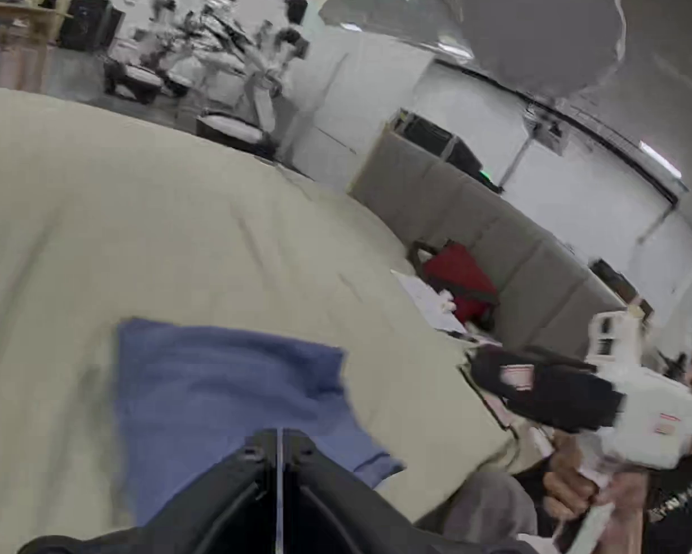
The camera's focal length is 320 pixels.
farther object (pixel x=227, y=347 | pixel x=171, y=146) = pixel x=171, y=146
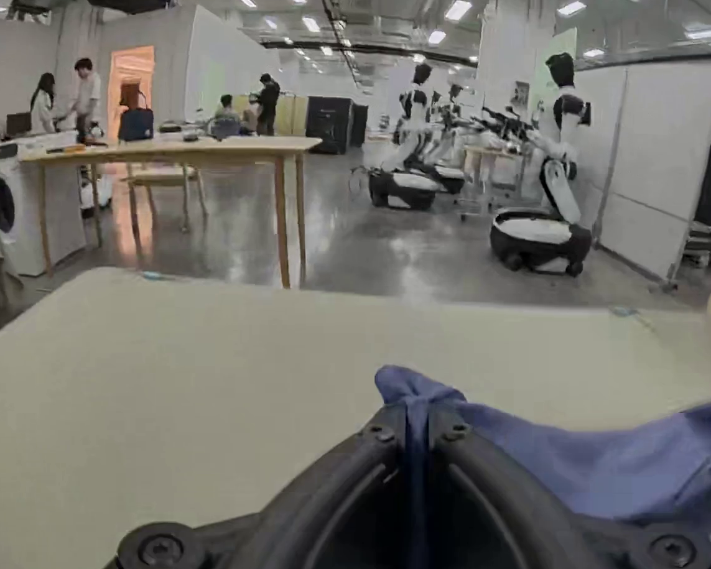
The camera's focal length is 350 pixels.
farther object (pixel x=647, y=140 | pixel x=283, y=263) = pixel x=647, y=140
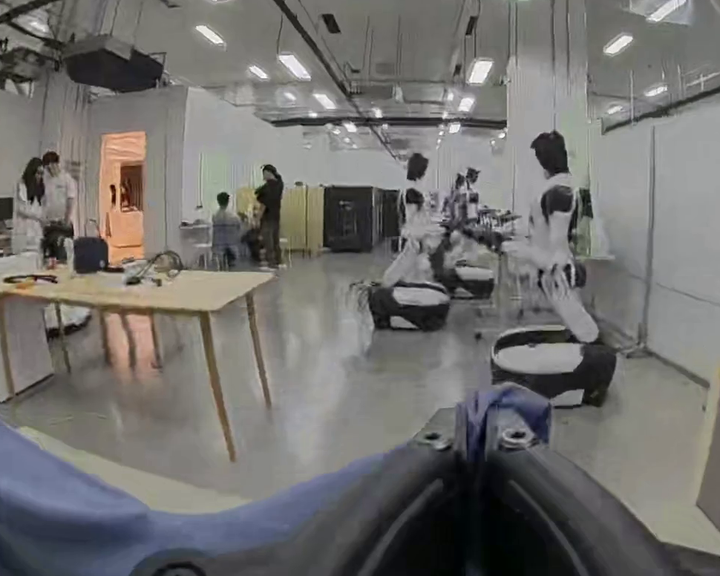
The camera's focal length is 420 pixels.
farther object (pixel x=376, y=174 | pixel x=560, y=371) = pixel x=376, y=174
